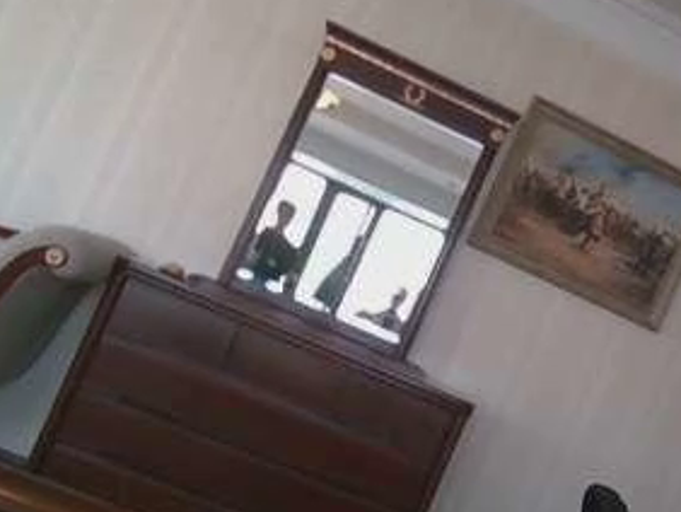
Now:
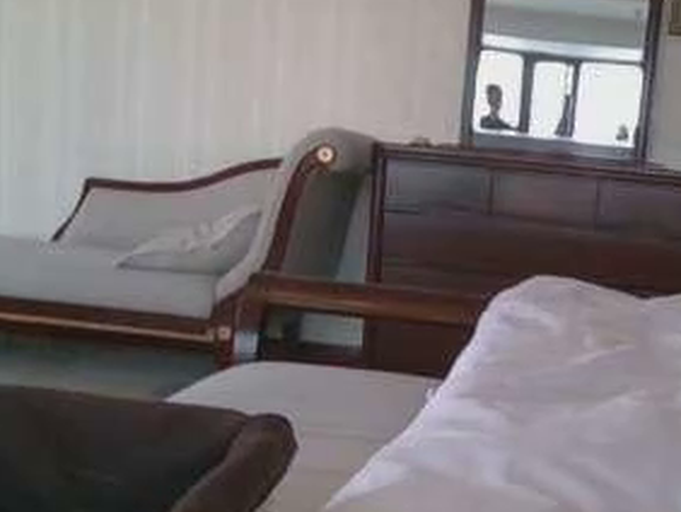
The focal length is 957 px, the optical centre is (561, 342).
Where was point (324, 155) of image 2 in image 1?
[53, 257]
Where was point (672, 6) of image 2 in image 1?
[477, 219]
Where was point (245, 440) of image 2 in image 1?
out of view
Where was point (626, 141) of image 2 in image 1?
[393, 331]
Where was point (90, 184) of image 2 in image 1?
out of view
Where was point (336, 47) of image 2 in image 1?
[118, 135]
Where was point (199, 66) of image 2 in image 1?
out of view
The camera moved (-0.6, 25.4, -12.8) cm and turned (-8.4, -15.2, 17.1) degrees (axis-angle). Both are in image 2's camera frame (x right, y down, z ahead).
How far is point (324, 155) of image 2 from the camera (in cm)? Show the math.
Same point in image 1: (53, 257)
Lens distortion: small
Without the rotation = (53, 257) rotated by (8.4, 15.2, -17.1) degrees = (315, 236)
Disparity in y = 236 - 155 = 81 px
Pixels from centre = 236 - 342 = -106 px
Depth = (focal length * move down - pixels from centre * move ahead) / disparity = (957 * 25.4 - (-106) * (-12.8)) / 81 = (24307.8 - 1356.8) / 81 = 22951 / 81 = 283.3 cm
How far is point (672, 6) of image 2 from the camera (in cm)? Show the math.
Same point in image 1: (477, 219)
Lens distortion: small
Without the rotation = (477, 219) rotated by (8.4, 15.2, -17.1) degrees = (675, 66)
Disparity in y = 66 - 6 = 60 px
Pixels from centre = 66 - 342 = -276 px
Depth = (focal length * move down - pixels from centre * move ahead) / disparity = (957 * 25.4 - (-276) * (-12.8)) / 60 = (24307.8 - 3532.8) / 60 = 20775 / 60 = 346.2 cm
